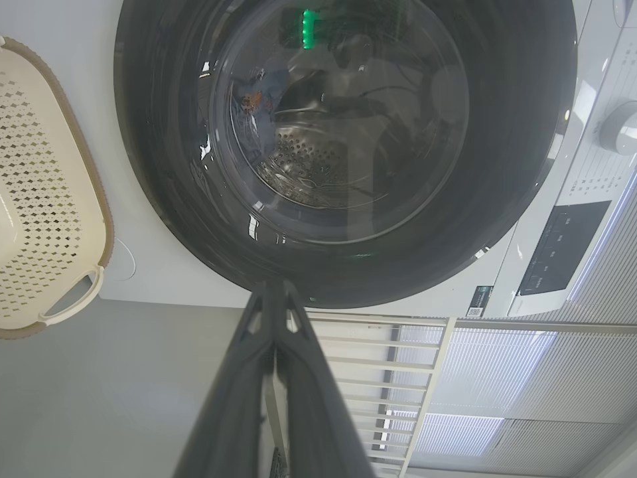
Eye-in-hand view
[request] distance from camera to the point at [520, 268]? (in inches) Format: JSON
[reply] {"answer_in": 18.4}
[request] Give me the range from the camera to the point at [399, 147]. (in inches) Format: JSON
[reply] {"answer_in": 15.8}
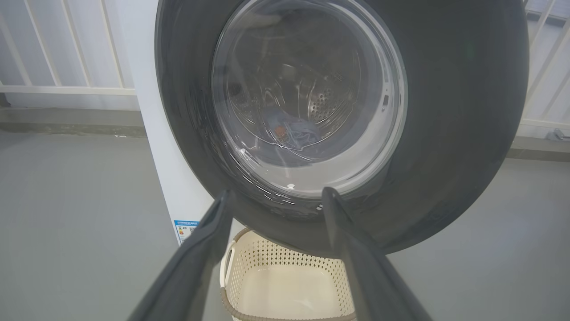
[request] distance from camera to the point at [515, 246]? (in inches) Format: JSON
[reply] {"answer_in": 26.7}
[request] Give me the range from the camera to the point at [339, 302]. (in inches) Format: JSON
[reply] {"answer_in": 19.6}
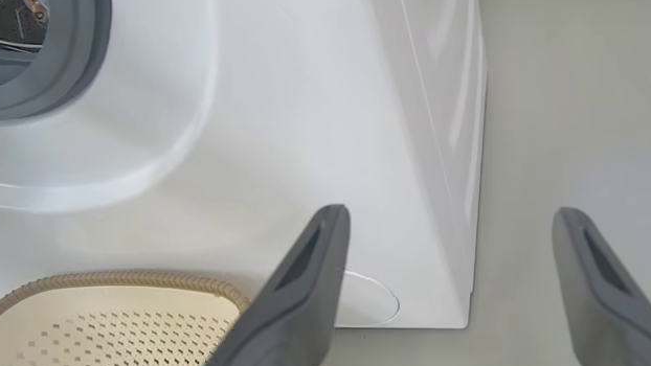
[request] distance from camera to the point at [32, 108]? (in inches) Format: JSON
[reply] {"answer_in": 15.0}
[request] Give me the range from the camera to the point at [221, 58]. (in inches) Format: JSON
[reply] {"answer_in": 11.0}
